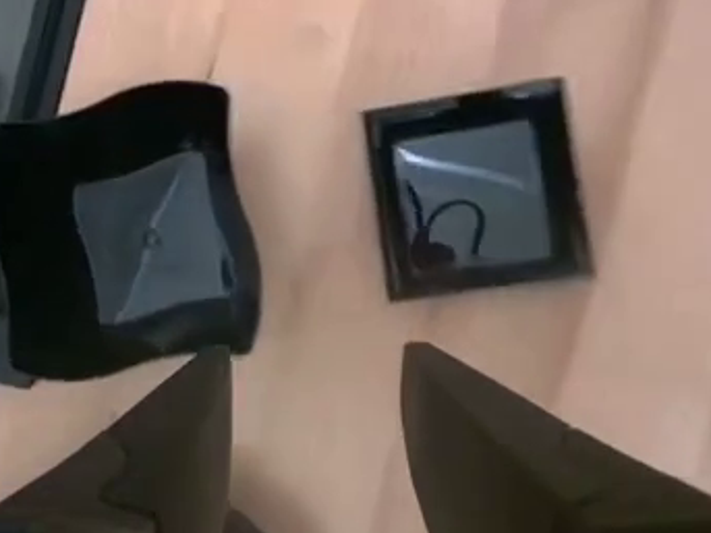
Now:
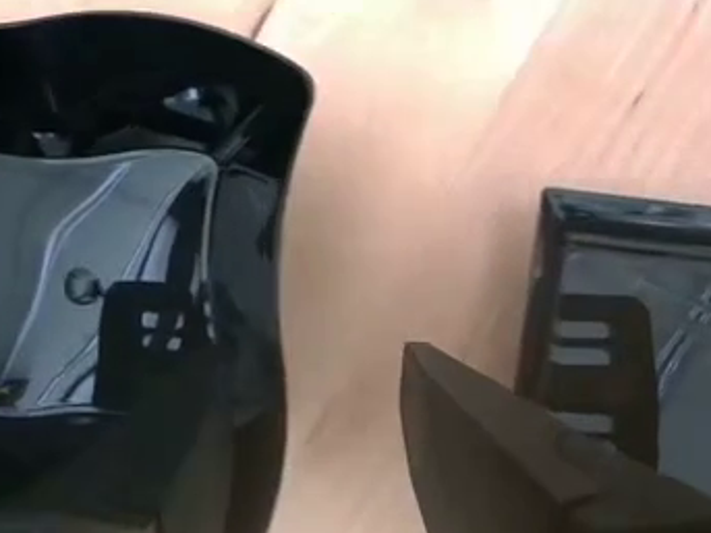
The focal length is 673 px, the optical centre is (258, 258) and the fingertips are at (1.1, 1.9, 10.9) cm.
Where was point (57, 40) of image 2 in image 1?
[111, 111]
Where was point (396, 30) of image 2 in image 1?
[280, 56]
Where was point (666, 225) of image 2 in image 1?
[434, 113]
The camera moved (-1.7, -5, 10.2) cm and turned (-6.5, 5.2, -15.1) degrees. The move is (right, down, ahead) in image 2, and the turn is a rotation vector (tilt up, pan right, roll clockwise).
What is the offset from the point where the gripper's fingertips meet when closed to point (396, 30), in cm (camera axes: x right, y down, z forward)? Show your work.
Same point in image 1: (280, 56)
Lens distortion: small
With the camera's turn undone = (280, 56) rotated by (6.5, -5.2, 15.1) degrees = (283, -24)
Shift in x = 283 - 396 = -113 px
Pixels from centre = 283 - 258 = 25 px
Depth = (focal length * move right - pixels from centre * move ahead) / shift = (673 * (-1.7) - 25 * 10.2) / (-113) = (-1144.1 - 255) / (-113) = -1399.1 / (-113) = 12.4 cm
Right of the camera = (x - centre x) * depth / focal length = (396 - 258) * 12.4 / 673 = 2.5 cm
Down from the camera = (y - centre y) * depth / focal length = (30 - 258) * 12.4 / 673 = -4.2 cm
From the fingertips = (right, down, depth) - fingertips = (2.5, -4.2, 12.4) - (1.1, 1.9, 10.9) = (1.4, -6.1, 1.5) cm
Between the fingers? no
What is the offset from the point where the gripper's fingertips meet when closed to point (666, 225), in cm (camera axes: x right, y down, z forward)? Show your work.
Same point in image 1: (434, 113)
Lens distortion: small
With the camera's turn undone = (434, 113) rotated by (6.5, -5.2, 15.1) degrees = (416, 80)
Shift in x = 416 - 666 = -250 px
Pixels from centre = 416 - 258 = 158 px
Depth = (focal length * move right - pixels from centre * move ahead) / shift = (673 * (-1.7) - 158 * 10.2) / (-250) = (-1144.1 - 1611.6) / (-250) = -2755.7 / (-250) = 11.0 cm
Right of the camera = (x - centre x) * depth / focal length = (666 - 258) * 11.0 / 673 = 6.7 cm
Down from the camera = (y - centre y) * depth / focal length = (225 - 258) * 11.0 / 673 = -0.5 cm
From the fingertips = (right, down, depth) - fingertips = (6.7, -0.5, 11.0) - (1.1, 1.9, 10.9) = (5.6, -2.4, 0.1) cm
Between the fingers? no
